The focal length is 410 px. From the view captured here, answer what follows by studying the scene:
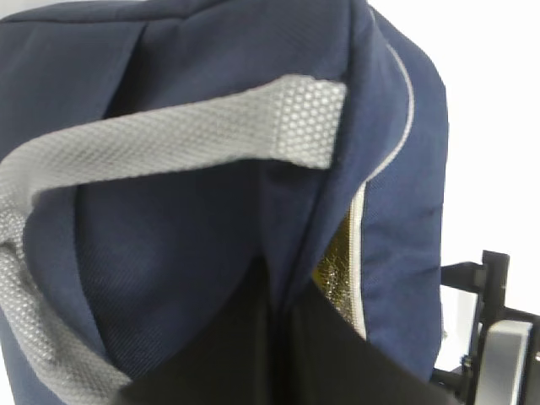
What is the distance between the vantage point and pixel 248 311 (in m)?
0.086

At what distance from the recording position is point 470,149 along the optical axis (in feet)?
1.707

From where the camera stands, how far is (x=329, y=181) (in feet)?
0.324

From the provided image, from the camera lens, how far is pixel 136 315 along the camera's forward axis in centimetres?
12.4

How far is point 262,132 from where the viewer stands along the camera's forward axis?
0.315 feet

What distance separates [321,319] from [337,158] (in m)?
0.037

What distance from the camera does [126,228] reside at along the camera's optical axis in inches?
4.75

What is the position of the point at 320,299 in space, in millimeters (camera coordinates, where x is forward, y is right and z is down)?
(92, 11, 25)

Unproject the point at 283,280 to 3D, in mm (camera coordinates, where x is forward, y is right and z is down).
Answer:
(101, 3, 22)

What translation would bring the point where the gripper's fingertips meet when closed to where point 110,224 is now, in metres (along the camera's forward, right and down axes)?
(0.000, -0.048, -0.021)

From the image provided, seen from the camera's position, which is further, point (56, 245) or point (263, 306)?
point (56, 245)

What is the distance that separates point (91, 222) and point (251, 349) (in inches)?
2.81

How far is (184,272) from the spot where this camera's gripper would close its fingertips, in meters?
0.029

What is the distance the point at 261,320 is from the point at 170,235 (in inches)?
1.92

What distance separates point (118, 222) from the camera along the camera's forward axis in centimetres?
12.1

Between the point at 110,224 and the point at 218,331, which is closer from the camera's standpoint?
the point at 218,331

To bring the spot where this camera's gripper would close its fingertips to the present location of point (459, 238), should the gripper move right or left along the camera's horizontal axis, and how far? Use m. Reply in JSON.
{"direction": "right", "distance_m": 0.238}

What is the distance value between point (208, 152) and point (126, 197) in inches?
1.39

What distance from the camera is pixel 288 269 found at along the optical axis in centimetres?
10.2

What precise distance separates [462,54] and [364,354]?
0.493 metres

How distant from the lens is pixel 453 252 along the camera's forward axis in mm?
527

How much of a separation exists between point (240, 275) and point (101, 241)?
4.1cm

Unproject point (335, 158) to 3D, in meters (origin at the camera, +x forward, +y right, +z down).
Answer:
(0.098, 0.015, -0.007)

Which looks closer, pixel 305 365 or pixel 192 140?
pixel 305 365
